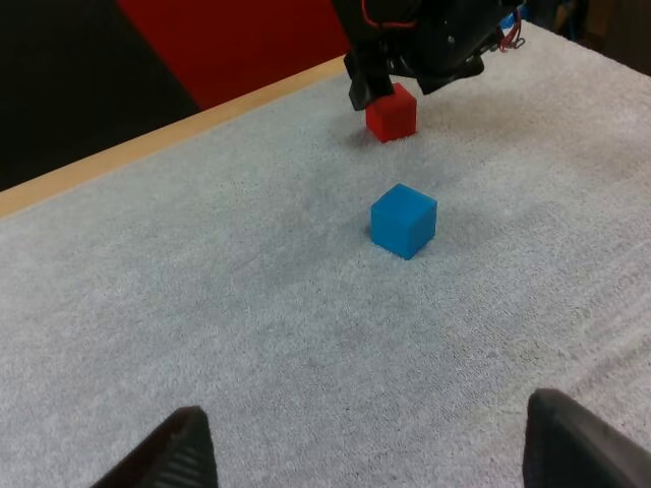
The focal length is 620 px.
The red cube at (391, 112) appears at a camera distance of 586 millimeters.
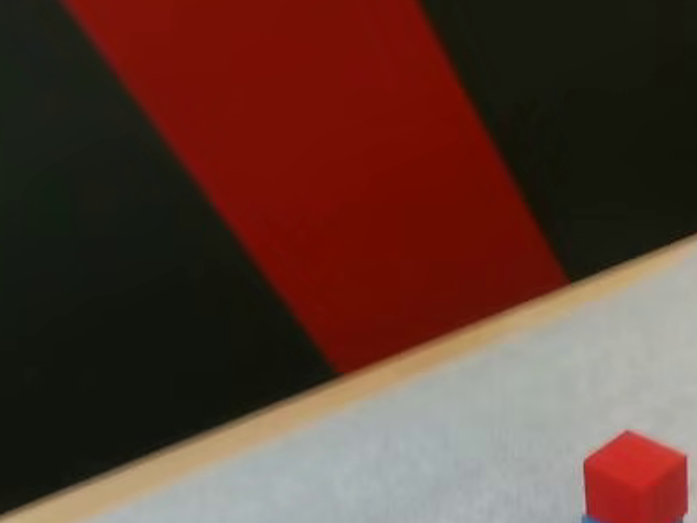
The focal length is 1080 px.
The red cube at (637, 484) appears at a camera distance of 524 millimeters.
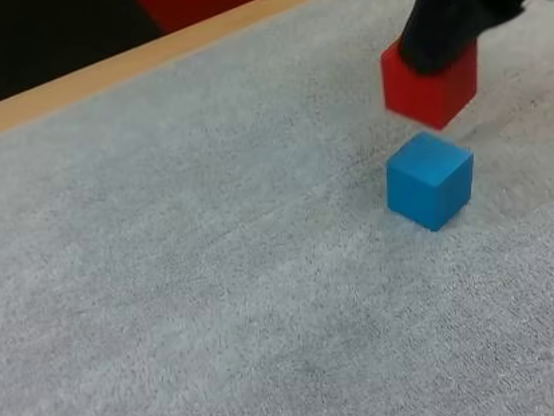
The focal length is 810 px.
The red cube at (430, 92) appears at a camera distance of 426 millimeters.
